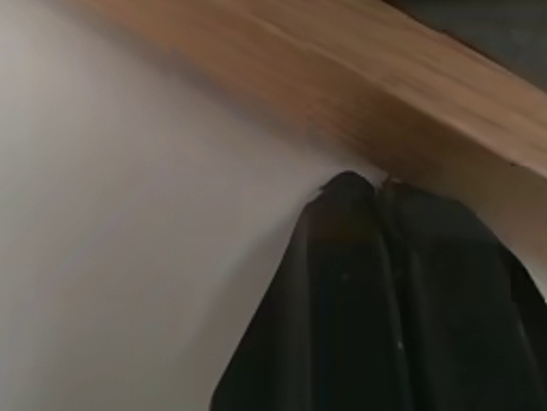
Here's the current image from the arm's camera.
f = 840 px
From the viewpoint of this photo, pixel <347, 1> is 8.5 cm away.
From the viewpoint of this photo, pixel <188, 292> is 9.7 cm away.
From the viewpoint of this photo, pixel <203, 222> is 9.9 cm away.
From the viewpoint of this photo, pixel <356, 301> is 6.7 cm away.
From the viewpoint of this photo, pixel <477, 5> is 8.7 cm away.
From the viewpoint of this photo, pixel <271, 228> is 9.8 cm away.
